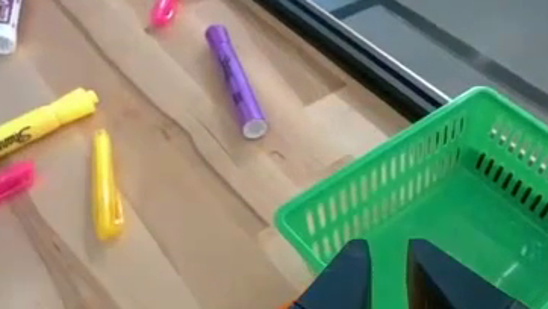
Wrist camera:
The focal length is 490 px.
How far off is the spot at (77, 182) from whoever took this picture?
32.7 cm
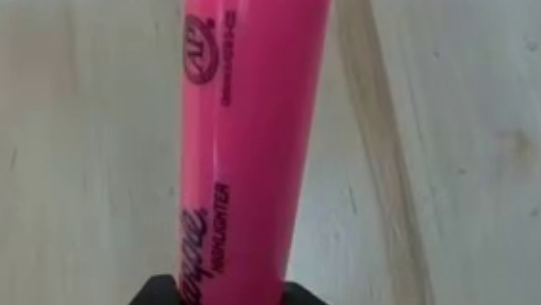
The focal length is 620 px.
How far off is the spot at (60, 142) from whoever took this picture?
16.8 cm
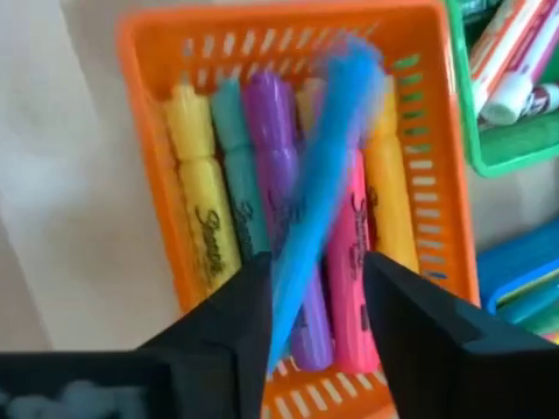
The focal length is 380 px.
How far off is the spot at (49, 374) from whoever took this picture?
3.5 cm
